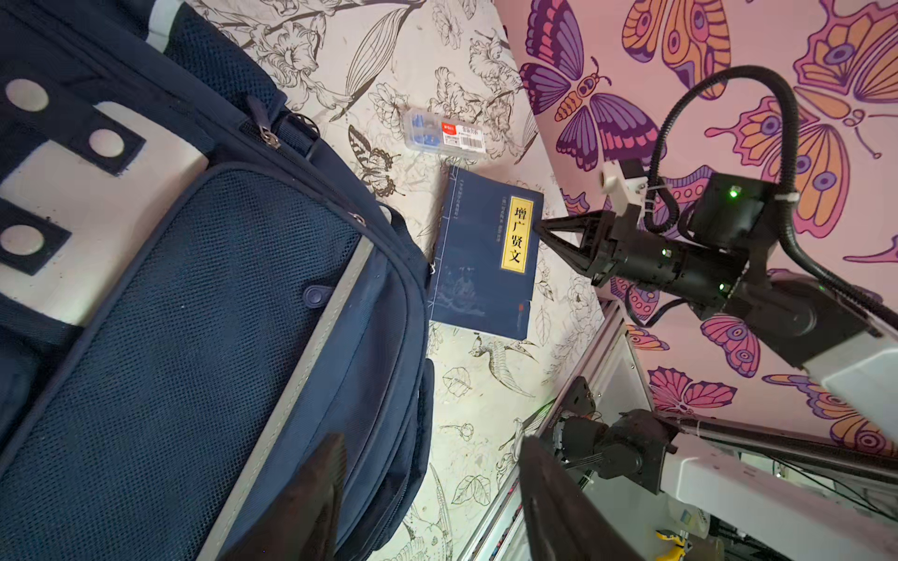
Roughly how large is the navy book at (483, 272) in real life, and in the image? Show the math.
Physical size ≈ 18.9 cm
Edges: (475, 330), (496, 182)
Apparent size = sqrt((496 - 475)^2 + (330 - 182)^2) = 149 px
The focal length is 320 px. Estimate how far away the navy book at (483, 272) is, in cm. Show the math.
Distance = focal length * physical size / apparent size = 320 * 18.9 / 149 = 40.6 cm
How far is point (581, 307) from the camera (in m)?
0.584
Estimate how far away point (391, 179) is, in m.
0.363
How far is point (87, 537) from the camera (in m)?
0.158
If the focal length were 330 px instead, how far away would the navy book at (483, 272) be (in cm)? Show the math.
Distance = focal length * physical size / apparent size = 330 * 18.9 / 149 = 41.9 cm
